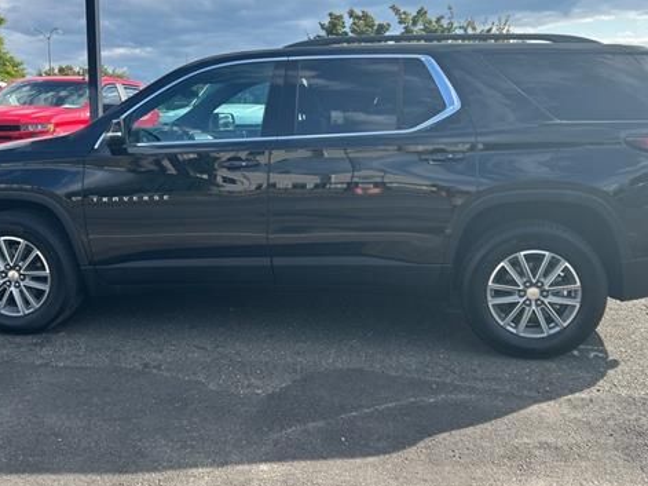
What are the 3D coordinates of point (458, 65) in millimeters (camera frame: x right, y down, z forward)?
(849, -1118, 4284)

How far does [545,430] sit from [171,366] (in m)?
2.20

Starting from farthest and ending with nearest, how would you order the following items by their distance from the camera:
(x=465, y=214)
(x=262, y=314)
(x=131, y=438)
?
(x=262, y=314) → (x=465, y=214) → (x=131, y=438)

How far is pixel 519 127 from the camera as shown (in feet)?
13.7

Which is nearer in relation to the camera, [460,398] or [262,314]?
[460,398]

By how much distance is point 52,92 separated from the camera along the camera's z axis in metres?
10.2

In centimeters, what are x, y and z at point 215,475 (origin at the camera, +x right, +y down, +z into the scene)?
(-48, 103, 306)

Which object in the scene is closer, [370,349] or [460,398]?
[460,398]

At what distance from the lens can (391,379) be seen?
13.3 ft

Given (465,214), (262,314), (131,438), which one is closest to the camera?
(131,438)

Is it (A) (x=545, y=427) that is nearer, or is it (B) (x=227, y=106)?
(A) (x=545, y=427)

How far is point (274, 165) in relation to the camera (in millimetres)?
4288

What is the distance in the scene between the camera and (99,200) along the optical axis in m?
4.44

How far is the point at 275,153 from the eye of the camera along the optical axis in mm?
4285

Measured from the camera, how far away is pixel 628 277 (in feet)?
13.9

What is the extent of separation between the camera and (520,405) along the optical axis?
3.73 metres

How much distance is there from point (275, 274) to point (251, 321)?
702 mm

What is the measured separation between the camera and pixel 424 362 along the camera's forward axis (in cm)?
428

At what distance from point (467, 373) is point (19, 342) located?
2.97 m

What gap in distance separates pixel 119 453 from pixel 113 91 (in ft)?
28.1

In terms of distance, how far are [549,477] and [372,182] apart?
1.95 meters

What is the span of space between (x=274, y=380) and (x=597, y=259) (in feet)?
6.92

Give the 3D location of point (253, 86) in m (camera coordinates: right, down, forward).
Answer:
(-0.46, -1.03, 4.44)
